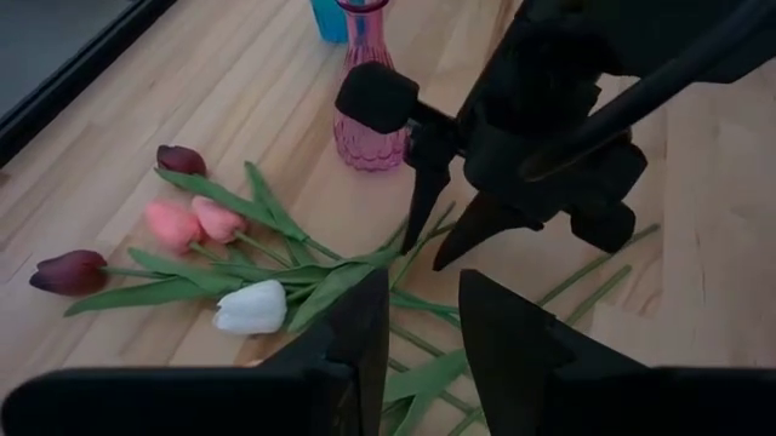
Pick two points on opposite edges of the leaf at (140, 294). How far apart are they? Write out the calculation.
Physical size ~ 9.5 cm
Endpoints: (71, 305), (196, 286)
Size in the image = sqrt((196 - 71)**2 + (305 - 286)**2) = 126 px
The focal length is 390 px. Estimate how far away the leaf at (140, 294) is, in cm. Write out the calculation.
Depth = focal length * physical size / size in the image = 390 * 9.5 / 126 = 29.4 cm
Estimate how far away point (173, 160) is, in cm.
33.3
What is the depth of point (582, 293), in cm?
29.5
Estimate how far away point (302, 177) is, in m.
0.351
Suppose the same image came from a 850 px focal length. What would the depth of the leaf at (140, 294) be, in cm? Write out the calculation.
Depth = focal length * physical size / size in the image = 850 * 9.5 / 126 = 64.1 cm
